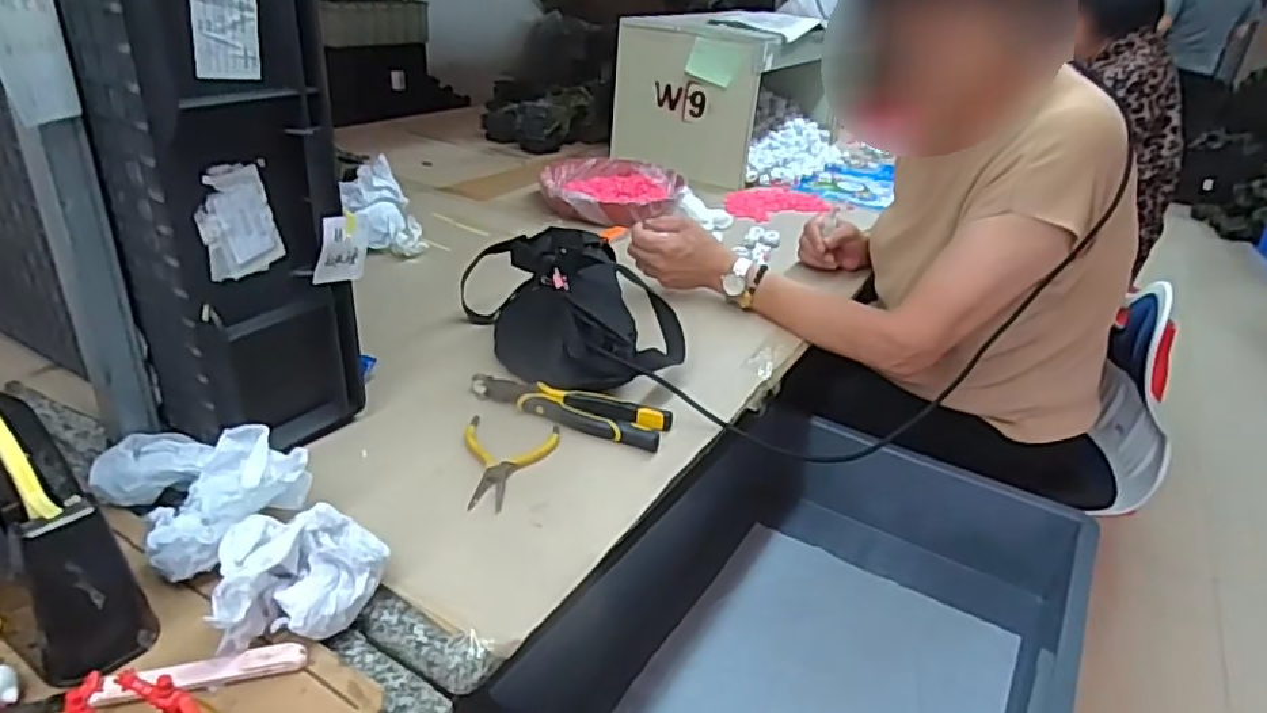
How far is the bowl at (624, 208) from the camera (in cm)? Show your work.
Edge pixels: (538, 184), (678, 199)
Physical size parallel to the image plane ≈ 24.2 cm
Size in pixels = √((678 − 538)² + (199 − 184)²) = 141 px
Focal length ≈ 780 px
Distance = focal length × physical size ÷ size in pixels = 780 × 24.2 ÷ 141 = 133.9 cm
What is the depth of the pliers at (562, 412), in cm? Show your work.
Edge pixels: (470, 383), (666, 432)
Physical size parallel to the image plane ≈ 19.1 cm
Size in pixels = √((666 − 470)² + (432 − 383)²) = 202 px
Distance = focal length × physical size ÷ size in pixels = 780 × 19.1 ÷ 202 = 73.8 cm
